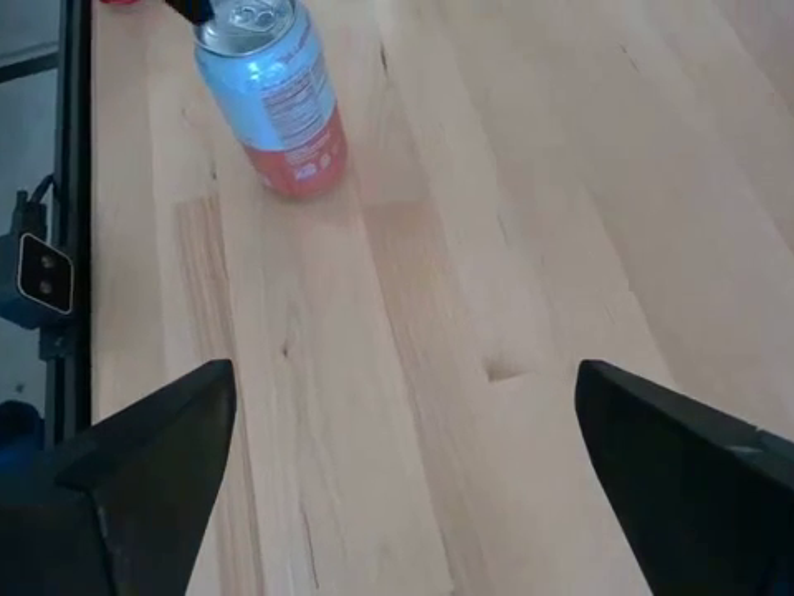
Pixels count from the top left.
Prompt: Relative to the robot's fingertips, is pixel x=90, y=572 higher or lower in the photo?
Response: lower

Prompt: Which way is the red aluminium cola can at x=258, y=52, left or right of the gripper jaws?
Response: left

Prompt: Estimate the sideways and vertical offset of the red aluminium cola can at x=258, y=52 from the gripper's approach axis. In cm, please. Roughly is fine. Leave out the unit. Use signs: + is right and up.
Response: (-6, 8)

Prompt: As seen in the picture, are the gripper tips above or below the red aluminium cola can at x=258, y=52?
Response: below

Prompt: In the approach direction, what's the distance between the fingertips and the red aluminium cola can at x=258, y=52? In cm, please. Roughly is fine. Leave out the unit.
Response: 19

